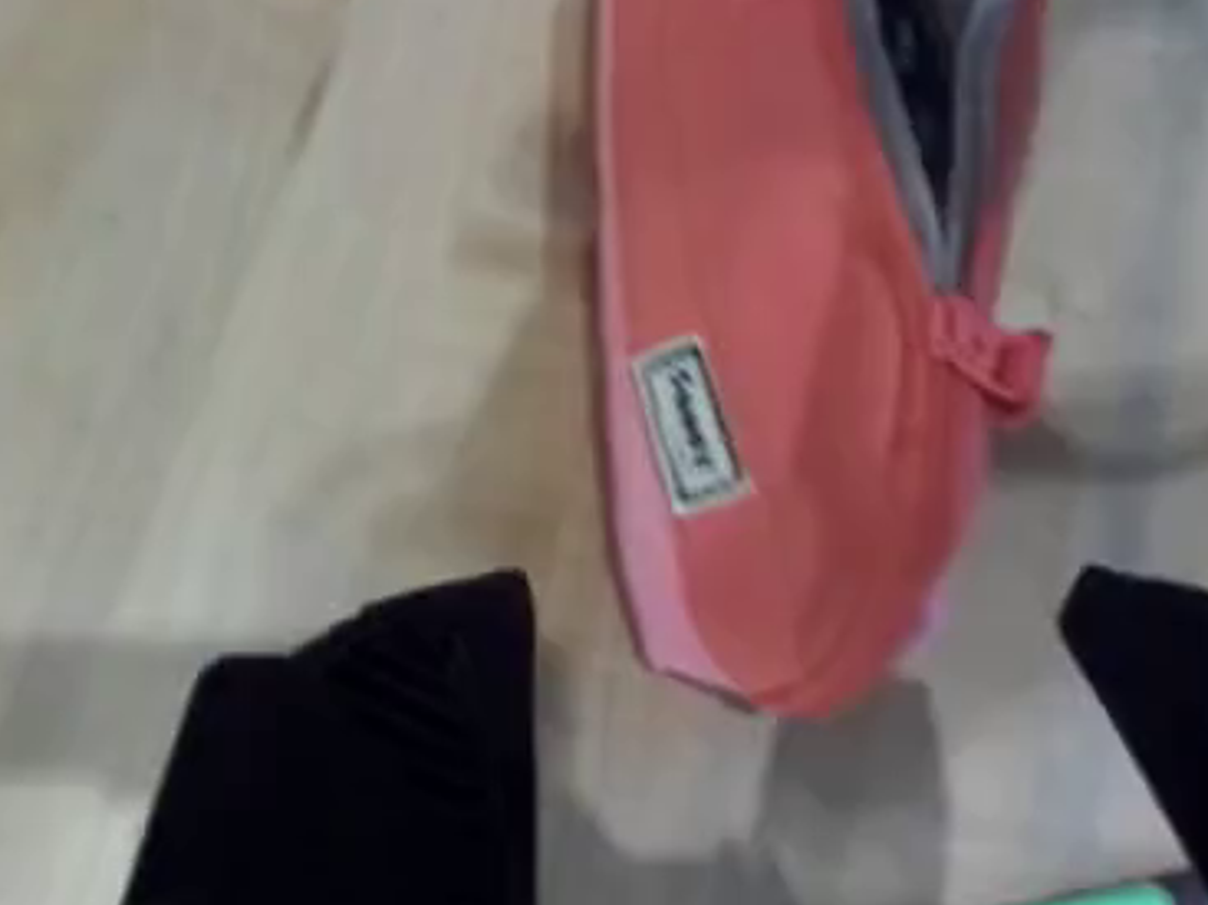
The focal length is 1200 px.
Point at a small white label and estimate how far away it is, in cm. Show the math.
Pixel: (689, 436)
Endpoints: (661, 348), (713, 504)
Size in the image = √((713 − 661)² + (504 − 348)²) = 164 px
Physical size ≈ 3.6 cm
Distance = focal length × physical size ÷ size in the image = 1200 × 3.6 ÷ 164 = 26.3 cm
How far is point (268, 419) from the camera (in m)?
0.286
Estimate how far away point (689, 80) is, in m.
0.253
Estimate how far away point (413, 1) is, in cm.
31.8
